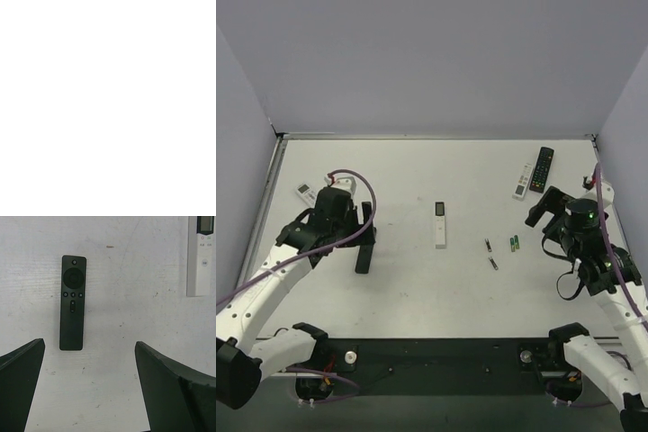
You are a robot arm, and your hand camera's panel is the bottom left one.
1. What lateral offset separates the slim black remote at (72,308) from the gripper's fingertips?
Left by 33 millimetres
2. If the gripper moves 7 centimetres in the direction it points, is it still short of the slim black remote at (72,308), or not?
Yes
